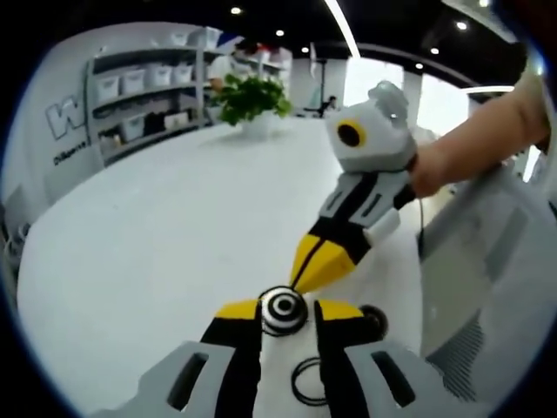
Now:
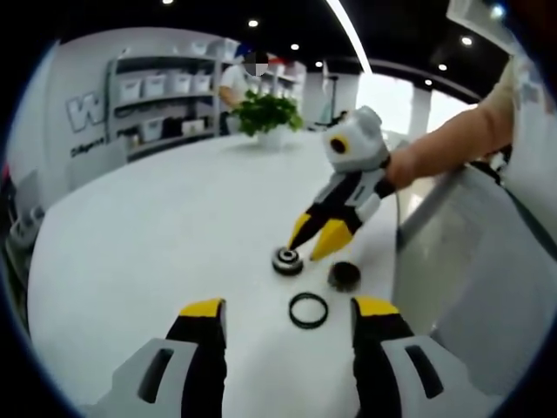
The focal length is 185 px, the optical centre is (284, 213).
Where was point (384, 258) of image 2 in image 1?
[409, 284]
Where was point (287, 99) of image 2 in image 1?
[273, 82]
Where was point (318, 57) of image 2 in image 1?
[305, 43]
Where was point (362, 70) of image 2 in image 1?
[350, 55]
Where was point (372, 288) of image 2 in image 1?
[399, 333]
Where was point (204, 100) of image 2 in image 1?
[187, 92]
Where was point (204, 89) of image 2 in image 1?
[185, 80]
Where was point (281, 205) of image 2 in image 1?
[271, 214]
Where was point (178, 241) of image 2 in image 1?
[141, 277]
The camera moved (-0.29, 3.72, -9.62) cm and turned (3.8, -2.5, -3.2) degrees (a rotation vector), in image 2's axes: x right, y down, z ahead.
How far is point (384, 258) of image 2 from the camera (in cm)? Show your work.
Match in image 1: (409, 284)
Lens distortion: too large to triangulate
Depth ≈ 26.7 cm
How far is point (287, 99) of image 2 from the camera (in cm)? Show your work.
Match in image 1: (273, 82)
Lens distortion: too large to triangulate
Depth ≈ 77.3 cm
